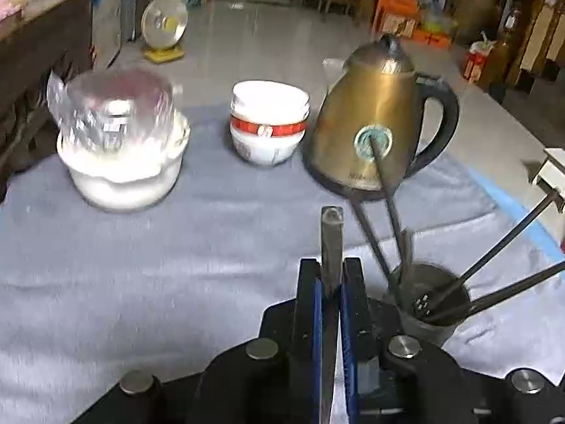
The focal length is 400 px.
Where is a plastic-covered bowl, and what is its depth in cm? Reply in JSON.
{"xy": [122, 144], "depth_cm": 41.3}
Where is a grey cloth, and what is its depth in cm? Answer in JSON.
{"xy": [116, 294], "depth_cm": 37.0}
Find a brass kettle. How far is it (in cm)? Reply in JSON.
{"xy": [376, 118], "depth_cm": 53.3}
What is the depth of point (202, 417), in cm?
5.7
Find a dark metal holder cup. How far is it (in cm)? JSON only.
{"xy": [430, 301], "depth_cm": 35.0}
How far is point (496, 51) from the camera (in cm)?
302.9
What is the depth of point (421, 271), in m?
0.366
